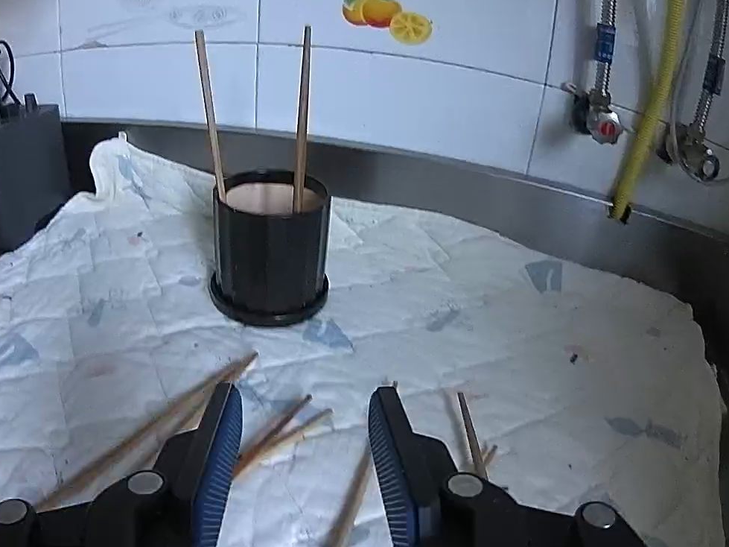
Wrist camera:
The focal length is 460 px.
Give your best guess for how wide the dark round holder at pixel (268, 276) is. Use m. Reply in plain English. A gripper closing on the dark round holder at pixel (268, 276) needs an opening of about 0.097 metres.
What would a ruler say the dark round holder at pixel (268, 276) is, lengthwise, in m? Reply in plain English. Measured end to end, the dark round holder at pixel (268, 276) is approximately 0.151 metres.
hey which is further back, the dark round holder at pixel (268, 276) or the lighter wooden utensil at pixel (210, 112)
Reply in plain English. Seen from the camera, of the dark round holder at pixel (268, 276) and the lighter wooden utensil at pixel (210, 112) the further one is the dark round holder.
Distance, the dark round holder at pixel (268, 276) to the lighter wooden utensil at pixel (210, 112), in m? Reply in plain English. A string stretched from the dark round holder at pixel (268, 276) to the lighter wooden utensil at pixel (210, 112) would measure 0.144 metres.
